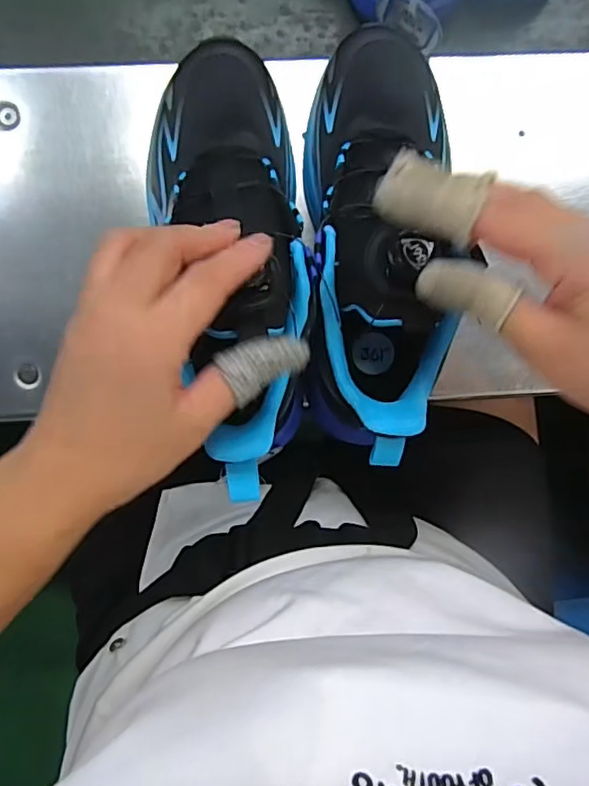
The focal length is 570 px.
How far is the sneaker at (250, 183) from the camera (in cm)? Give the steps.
Opposite edges: (185, 59), (260, 497)
Actual size across the view ≈ 26.1 cm
Apparent size = √((260 - 185)² + (497 - 59)²) = 444 px
Distance = focal length × actual size / apparent size = 570 × 26.1 / 444 = 33.5 cm
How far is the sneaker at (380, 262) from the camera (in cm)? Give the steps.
Opposite edges: (377, 22), (383, 467)
Actual size across the view ≈ 25.7 cm
Apparent size = √((383 - 377)² + (467 - 22)²) = 445 px
Distance = focal length × actual size / apparent size = 570 × 25.7 / 445 = 32.9 cm
